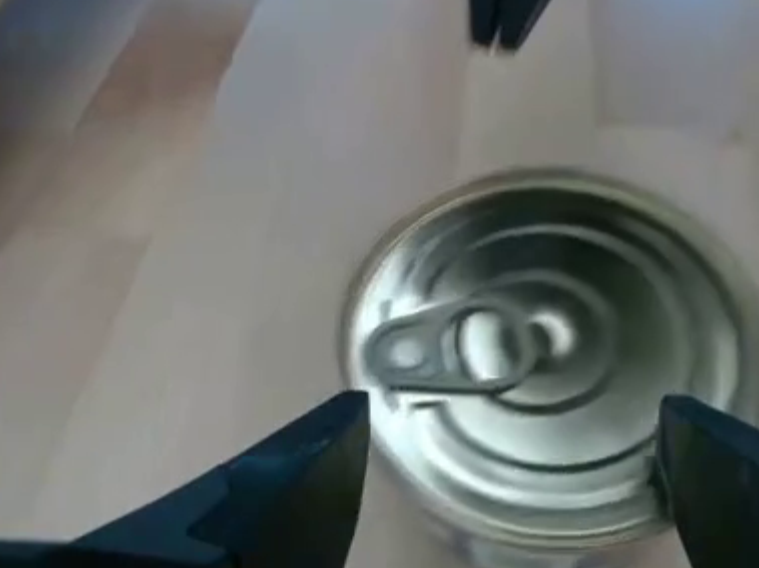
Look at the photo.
Measured sideways from the fingers, the position of the tin located at (561, 377) is 0.010 m right.
Only counting the approach direction, the tin located at (561, 377) is forward of the fingertip plane by 0.015 m.
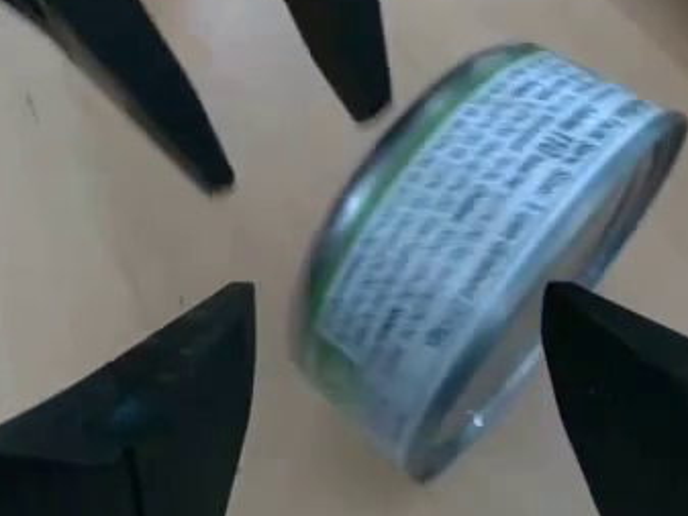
Measured sideways from the fingers, the position of the tin located at (397, 317) is 0.002 m left.
Only counting the approach direction, the tin located at (397, 317) is forward of the fingertip plane by 0.006 m.
